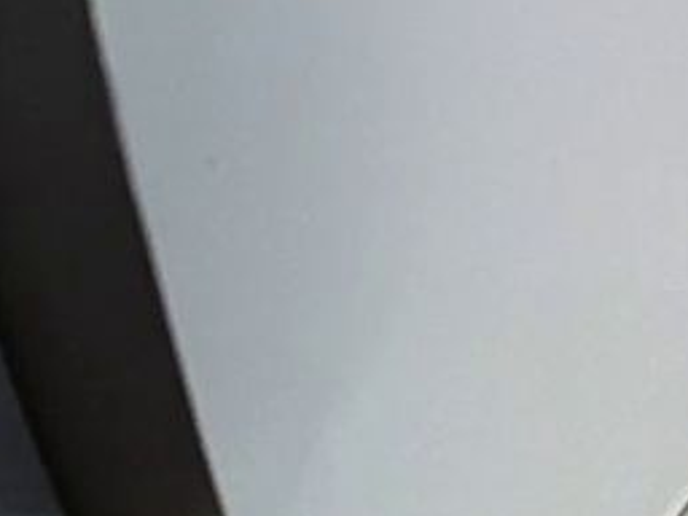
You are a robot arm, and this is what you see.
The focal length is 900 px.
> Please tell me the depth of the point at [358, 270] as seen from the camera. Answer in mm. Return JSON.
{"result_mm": 127}
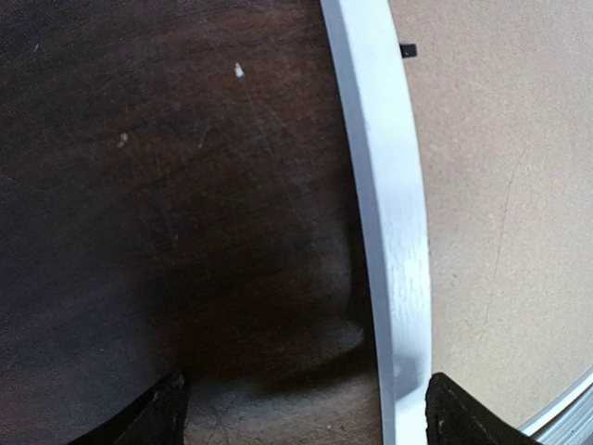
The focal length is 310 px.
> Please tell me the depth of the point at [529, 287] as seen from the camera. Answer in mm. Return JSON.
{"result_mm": 110}
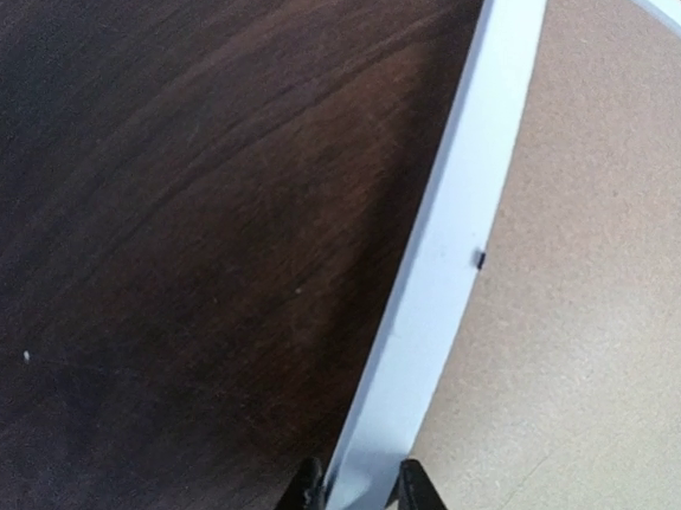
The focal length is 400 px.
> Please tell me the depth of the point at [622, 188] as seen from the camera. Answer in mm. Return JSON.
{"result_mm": 99}
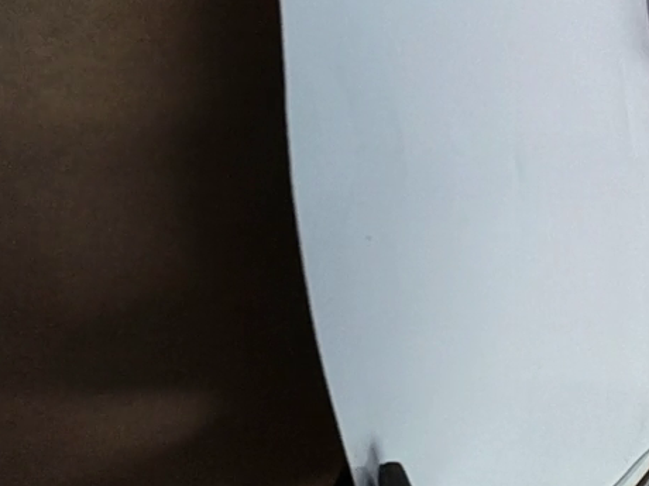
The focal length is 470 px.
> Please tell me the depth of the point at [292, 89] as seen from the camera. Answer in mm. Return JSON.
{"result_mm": 112}
